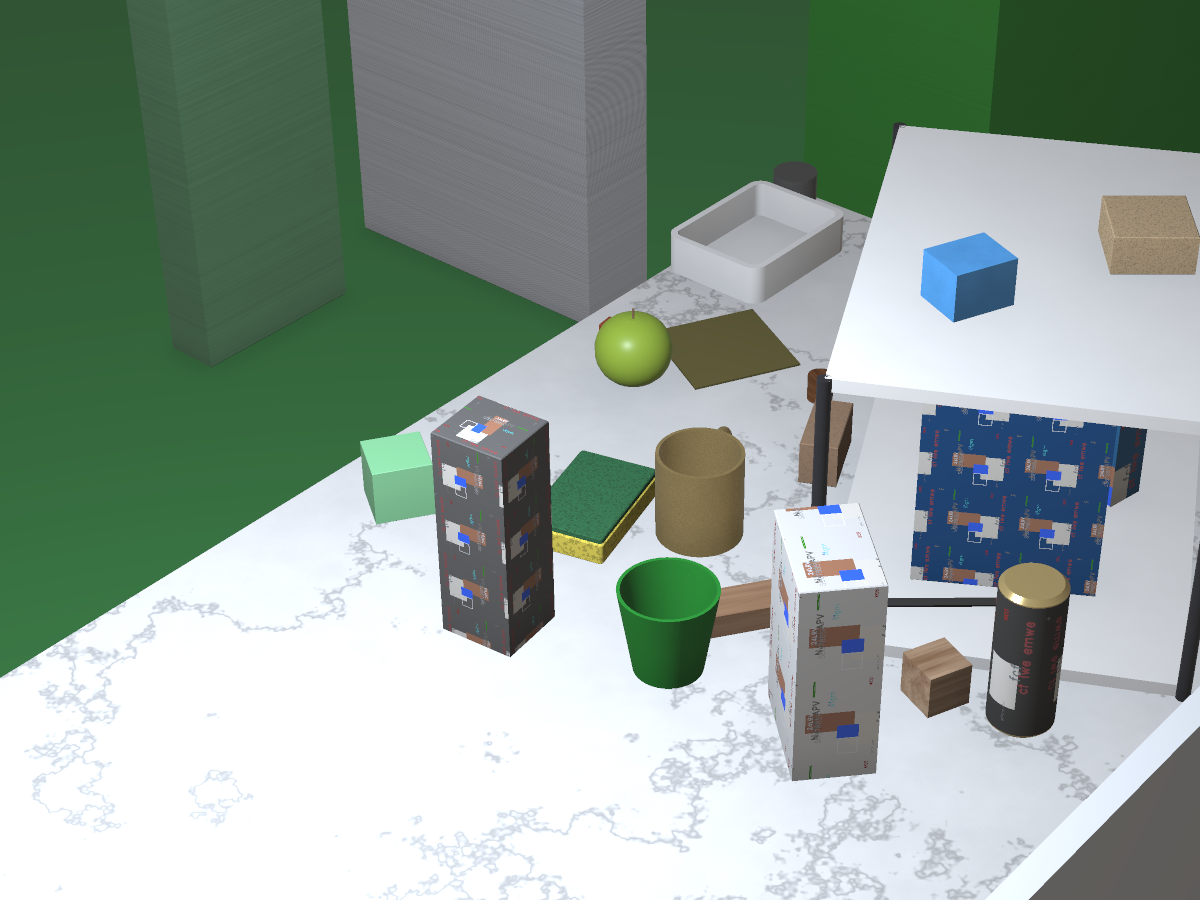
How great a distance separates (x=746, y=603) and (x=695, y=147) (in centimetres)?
213.2

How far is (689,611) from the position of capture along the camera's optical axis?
1.924m

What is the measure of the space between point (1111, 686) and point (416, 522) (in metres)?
0.605

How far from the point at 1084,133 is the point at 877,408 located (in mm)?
1320

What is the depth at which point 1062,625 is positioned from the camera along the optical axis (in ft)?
5.875

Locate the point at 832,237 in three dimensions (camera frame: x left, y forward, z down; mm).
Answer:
(-234, 2435, -214)

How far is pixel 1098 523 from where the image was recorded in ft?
6.323

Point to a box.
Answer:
[826,640]

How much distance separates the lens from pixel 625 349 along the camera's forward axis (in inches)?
87.17

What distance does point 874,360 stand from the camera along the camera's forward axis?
181.4cm

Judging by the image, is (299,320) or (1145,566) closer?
(1145,566)

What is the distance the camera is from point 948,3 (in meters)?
3.116

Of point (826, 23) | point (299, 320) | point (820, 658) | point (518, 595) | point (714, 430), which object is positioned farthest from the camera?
point (299, 320)

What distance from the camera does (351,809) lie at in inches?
70.54

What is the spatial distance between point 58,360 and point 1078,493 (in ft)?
6.402

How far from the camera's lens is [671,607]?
1929mm

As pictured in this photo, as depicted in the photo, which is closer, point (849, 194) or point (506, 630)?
point (506, 630)

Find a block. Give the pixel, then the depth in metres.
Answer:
(936, 677), 1.847 metres

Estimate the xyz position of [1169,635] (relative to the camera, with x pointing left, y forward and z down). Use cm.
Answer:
(-45.4, 192.7, 14.8)
